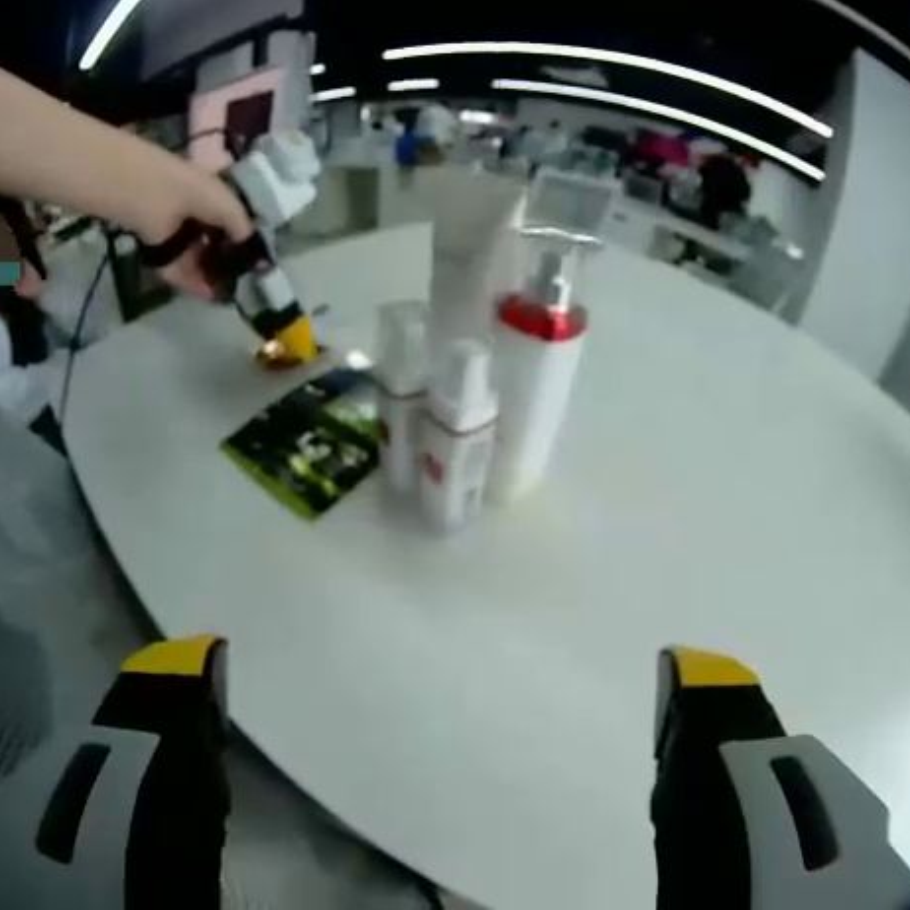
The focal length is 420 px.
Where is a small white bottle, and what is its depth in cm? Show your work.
Pixel: (457, 422)
Edge pixels: (422, 430), (493, 439)
Span in pixels = √((493 − 422)² + (439 − 430)²) = 72 px
Physical span ≈ 3.5 cm
Distance = focal length × physical span / span in pixels = 420 × 3.5 / 72 = 20.4 cm
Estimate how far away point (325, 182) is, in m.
2.88
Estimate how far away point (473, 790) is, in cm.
14.0
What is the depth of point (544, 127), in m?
3.20
